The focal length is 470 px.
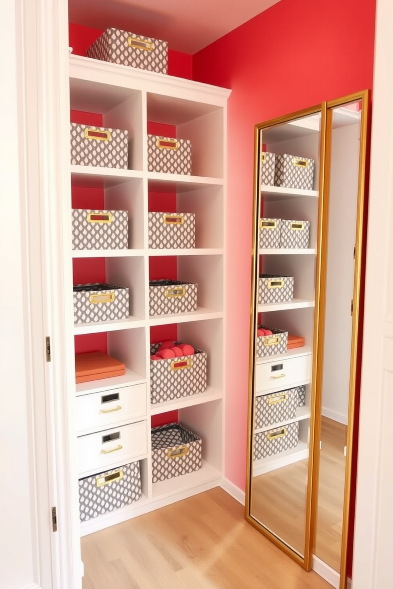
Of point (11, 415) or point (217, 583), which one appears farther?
point (217, 583)

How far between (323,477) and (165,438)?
112cm

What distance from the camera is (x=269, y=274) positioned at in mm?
2240

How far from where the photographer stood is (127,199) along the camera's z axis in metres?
2.45

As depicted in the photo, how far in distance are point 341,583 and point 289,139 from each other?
1.90m

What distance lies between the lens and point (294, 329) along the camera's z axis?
83.9 inches

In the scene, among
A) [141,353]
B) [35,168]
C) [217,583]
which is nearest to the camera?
[35,168]

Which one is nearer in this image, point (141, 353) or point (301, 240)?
point (301, 240)

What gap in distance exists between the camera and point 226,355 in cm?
270

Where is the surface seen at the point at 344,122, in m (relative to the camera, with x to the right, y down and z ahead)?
(0.58, -0.68, 1.83)

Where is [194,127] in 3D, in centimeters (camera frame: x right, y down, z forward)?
(-1, -99, 278)

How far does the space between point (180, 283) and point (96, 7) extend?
144cm

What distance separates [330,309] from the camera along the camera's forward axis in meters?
1.96

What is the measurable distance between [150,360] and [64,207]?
3.55ft

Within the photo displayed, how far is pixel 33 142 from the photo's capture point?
162 cm

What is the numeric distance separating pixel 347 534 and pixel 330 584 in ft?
0.89

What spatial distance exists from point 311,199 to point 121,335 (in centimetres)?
128

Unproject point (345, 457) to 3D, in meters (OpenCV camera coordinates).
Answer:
(0.60, 0.66, 1.89)

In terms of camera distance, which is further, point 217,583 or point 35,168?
point 217,583

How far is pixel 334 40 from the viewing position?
1.92m

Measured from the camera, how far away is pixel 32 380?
5.55 ft

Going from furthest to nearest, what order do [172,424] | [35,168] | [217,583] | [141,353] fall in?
[172,424], [141,353], [217,583], [35,168]

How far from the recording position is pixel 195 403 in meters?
2.62
